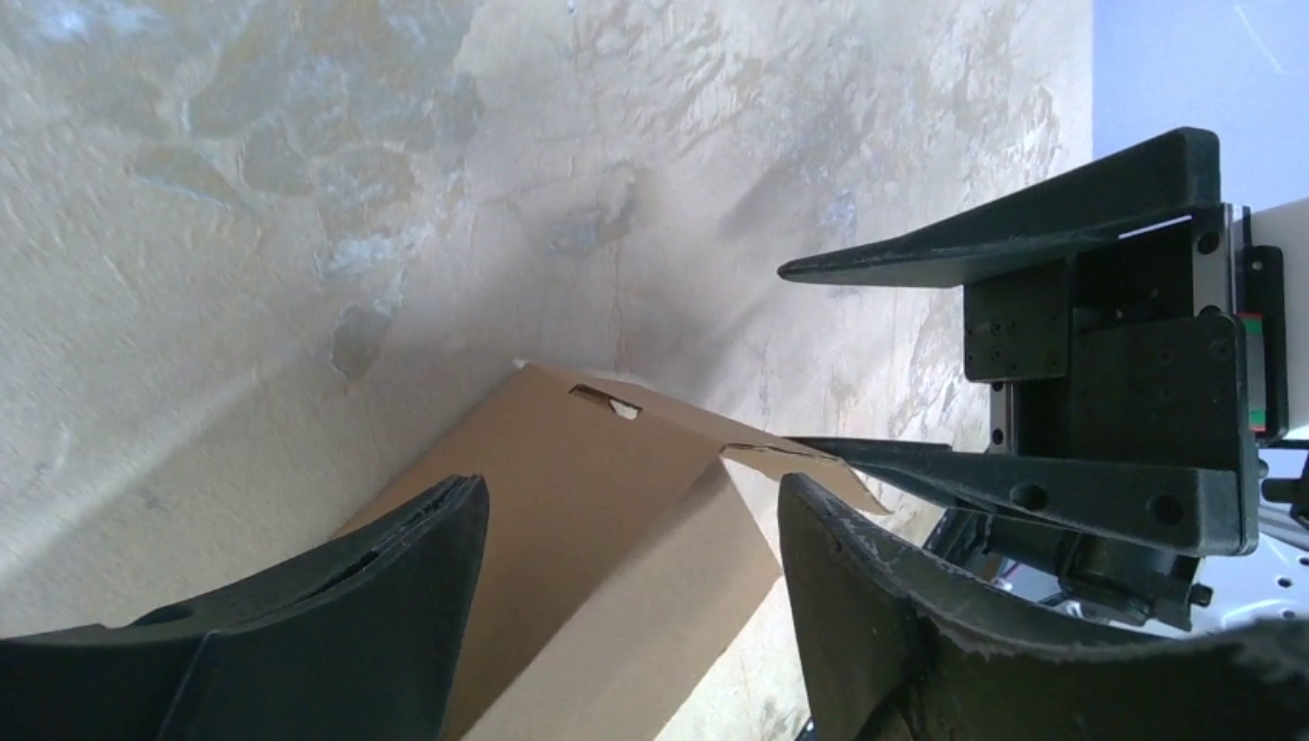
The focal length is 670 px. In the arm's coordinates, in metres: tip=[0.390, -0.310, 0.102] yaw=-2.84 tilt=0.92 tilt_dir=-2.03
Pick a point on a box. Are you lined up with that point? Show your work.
Box: pixel (629, 564)
Spot straight below the gripper: (614, 482)
Gap right in the picture ≈ -0.009 m (as if seen from straight overhead; perspective puts the point's pixel right of the landing spot)
Gap up in the picture ≈ -0.011 m
Picture right, in the arm's axes = (cos(yaw), sin(yaw)) = (cos(-2.84), sin(-2.84)) = (-0.955, -0.297)
Picture up, in the arm's axes = (-sin(yaw), cos(yaw)) = (0.297, -0.955)
Move = gap right * picture right + gap up * picture up = -0.009 * (-0.955, -0.297) + (-0.011) * (0.297, -0.955) = (0.005, 0.013) m
Target = tip + move = (0.390, -0.310) + (0.005, 0.013) = (0.395, -0.297) m
Distance to move = sqrt(0.005^2 + 0.013^2) = 0.014 m
Lined up (within 0.02 m)? 0.014 < 0.02, so yes
